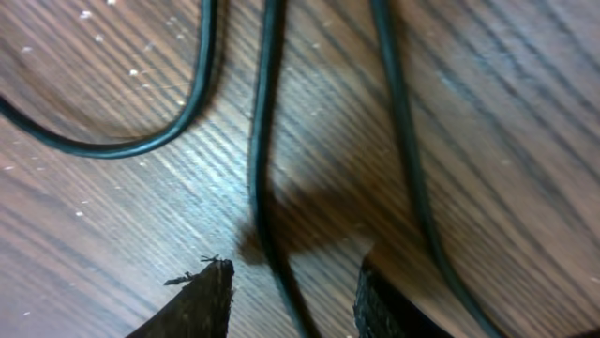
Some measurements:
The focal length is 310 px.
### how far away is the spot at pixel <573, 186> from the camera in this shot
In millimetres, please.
73

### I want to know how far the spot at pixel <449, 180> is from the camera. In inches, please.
3.1

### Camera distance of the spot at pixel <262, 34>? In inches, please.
3.0

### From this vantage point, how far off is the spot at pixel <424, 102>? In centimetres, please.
7.5

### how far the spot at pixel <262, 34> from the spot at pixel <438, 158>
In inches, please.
2.2

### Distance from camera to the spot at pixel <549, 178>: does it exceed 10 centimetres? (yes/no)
no

